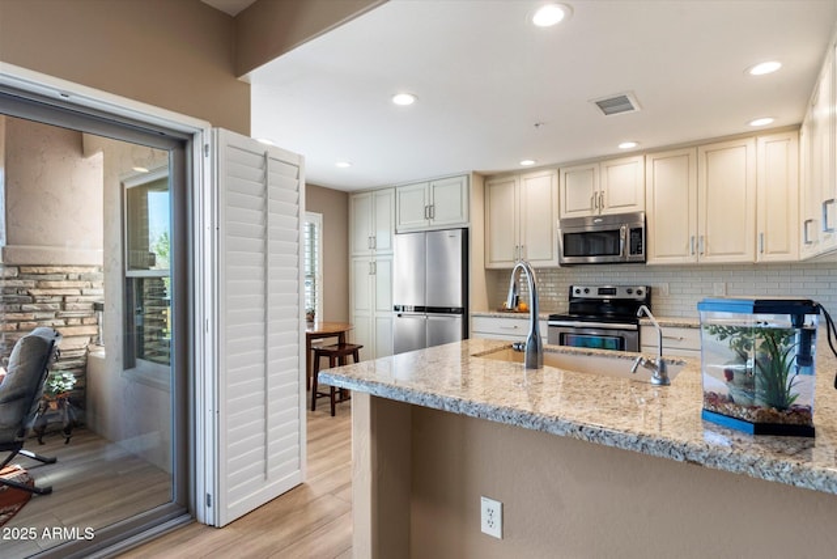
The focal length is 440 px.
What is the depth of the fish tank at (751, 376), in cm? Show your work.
Edge pixels: (756, 297), (756, 434)
Physical size ≈ 26.1 cm
Size in pixels = 434 - 297 = 137 px
Distance from the camera = focal length * physical size / size in pixels = 440 * 26.1 / 137 = 83.8 cm
